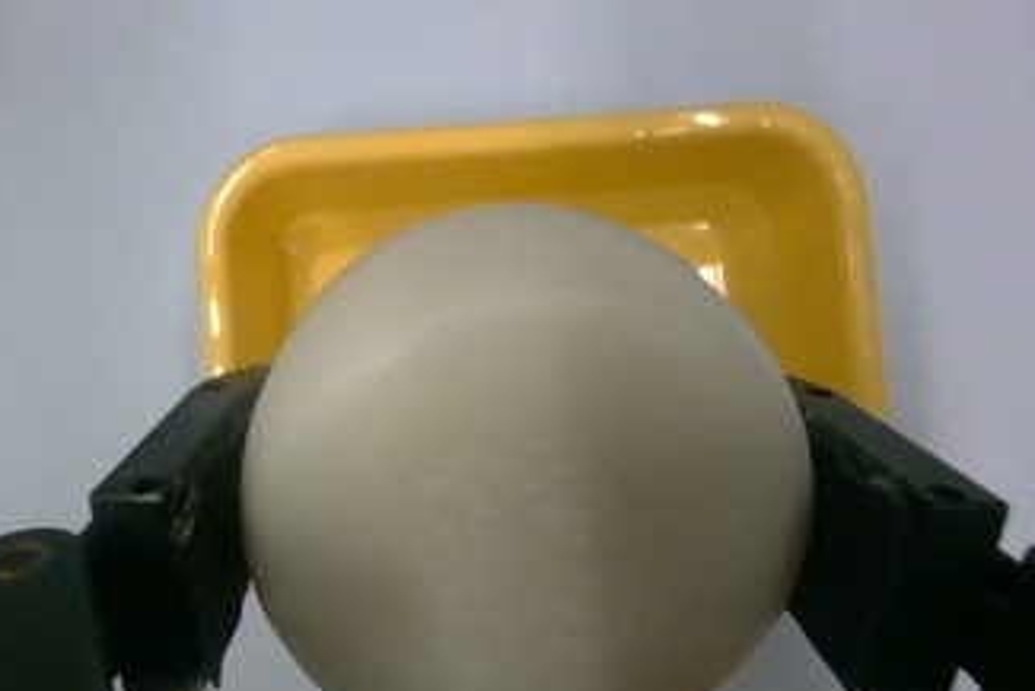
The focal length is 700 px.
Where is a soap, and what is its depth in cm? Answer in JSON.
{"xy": [527, 463], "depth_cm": 6.6}
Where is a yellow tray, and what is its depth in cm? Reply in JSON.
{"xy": [730, 179], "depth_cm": 14.6}
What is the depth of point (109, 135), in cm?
16.9
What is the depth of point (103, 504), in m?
0.06
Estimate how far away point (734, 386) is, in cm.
6.8
